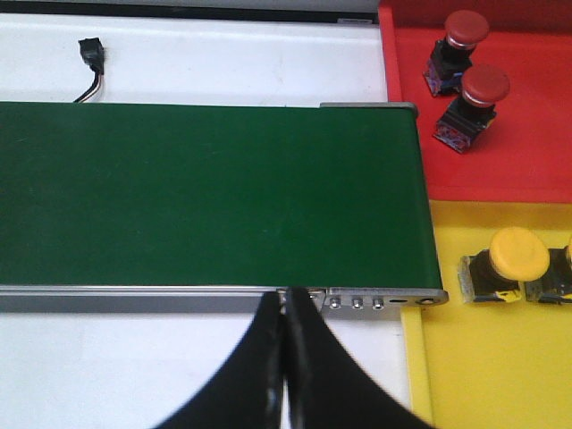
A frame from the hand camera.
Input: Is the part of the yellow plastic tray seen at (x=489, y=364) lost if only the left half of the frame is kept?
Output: Yes
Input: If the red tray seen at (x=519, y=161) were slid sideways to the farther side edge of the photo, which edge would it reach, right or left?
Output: Left
